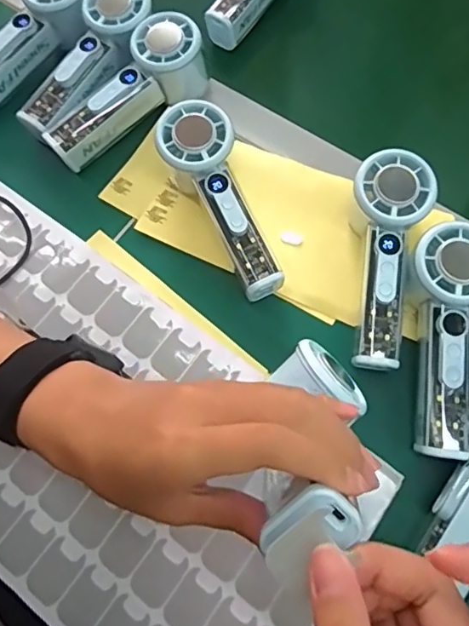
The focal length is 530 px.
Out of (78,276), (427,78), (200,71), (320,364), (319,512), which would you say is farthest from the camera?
(427,78)

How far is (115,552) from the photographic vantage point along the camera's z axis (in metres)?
0.363

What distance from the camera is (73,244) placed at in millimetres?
416

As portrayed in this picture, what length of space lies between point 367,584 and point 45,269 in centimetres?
30.8

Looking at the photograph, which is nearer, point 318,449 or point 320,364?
point 318,449

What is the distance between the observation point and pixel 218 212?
38.9cm

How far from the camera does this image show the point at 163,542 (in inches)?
14.30

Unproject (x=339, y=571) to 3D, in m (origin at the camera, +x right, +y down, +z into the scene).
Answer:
(0.039, 0.093, 0.204)

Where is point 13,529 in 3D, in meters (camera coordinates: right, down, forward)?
(-0.140, 0.135, 0.372)

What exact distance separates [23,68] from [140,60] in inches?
4.67

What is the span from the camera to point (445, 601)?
0.697 feet

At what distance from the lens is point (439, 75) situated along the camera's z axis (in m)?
0.987

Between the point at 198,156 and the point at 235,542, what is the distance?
10.34 inches

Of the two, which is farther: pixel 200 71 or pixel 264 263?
pixel 200 71

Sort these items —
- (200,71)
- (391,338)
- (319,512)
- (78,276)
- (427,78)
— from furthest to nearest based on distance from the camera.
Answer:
(427,78)
(200,71)
(78,276)
(391,338)
(319,512)

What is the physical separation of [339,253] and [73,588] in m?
0.288

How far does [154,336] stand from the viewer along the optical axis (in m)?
0.397

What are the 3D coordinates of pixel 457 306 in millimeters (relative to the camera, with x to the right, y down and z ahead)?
(149, -6, 346)

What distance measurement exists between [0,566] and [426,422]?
285 millimetres

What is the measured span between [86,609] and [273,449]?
213mm

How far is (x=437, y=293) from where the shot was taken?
0.347m

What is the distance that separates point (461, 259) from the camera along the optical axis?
345 millimetres

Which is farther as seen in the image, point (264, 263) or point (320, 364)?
point (264, 263)
